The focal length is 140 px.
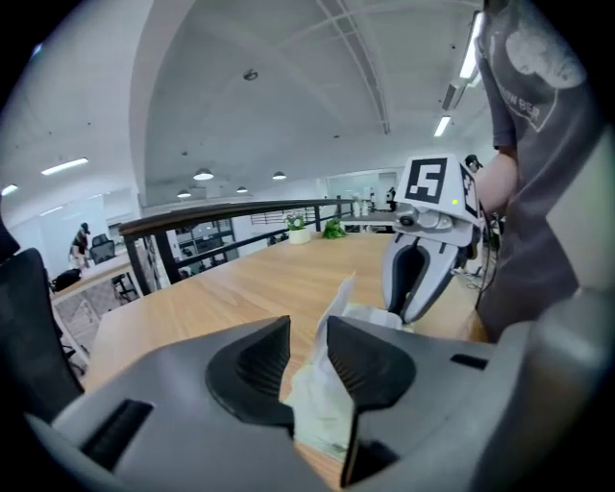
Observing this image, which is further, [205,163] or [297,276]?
[205,163]

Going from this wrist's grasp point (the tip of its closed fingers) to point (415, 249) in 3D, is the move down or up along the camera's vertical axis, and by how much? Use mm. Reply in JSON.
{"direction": "up", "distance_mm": 49}

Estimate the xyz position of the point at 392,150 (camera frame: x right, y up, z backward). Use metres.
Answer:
(2.788, 3.126, -3.815)

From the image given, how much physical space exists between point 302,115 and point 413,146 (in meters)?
3.528

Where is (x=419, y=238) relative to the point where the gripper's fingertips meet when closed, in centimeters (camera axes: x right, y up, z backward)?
(13.8, 6.3, -5.1)

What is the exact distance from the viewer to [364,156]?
432.9cm

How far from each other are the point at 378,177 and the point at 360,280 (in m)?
5.922

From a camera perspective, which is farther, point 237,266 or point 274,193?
point 274,193

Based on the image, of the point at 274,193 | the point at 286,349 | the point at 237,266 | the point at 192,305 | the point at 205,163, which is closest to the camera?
the point at 286,349

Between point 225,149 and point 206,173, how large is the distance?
107.2 cm

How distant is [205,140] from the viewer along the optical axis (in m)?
2.888

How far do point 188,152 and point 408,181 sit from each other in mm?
5174

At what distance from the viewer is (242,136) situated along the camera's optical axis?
329.9 centimetres

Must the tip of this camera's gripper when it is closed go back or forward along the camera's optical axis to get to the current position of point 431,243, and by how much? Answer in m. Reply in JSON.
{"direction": "forward", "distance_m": 0.029}

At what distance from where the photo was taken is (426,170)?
0.126 meters

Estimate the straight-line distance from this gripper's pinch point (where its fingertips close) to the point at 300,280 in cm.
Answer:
29.2

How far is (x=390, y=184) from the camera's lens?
475.0cm

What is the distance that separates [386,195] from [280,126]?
4.266 m

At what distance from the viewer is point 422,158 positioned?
13.1 centimetres

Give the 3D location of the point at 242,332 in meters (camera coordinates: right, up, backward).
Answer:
(-0.035, -0.047, -0.068)

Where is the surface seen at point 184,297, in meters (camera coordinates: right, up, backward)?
(-0.349, -0.147, -0.331)

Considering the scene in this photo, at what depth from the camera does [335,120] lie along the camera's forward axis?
3.268 m

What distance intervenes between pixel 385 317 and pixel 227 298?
1.147 feet

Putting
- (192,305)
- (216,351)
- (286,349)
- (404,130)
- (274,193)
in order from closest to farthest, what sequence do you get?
(216,351) → (286,349) → (192,305) → (404,130) → (274,193)

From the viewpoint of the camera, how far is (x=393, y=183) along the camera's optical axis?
469.3 cm

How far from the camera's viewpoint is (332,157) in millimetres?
4856

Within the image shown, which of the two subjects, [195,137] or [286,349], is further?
[195,137]
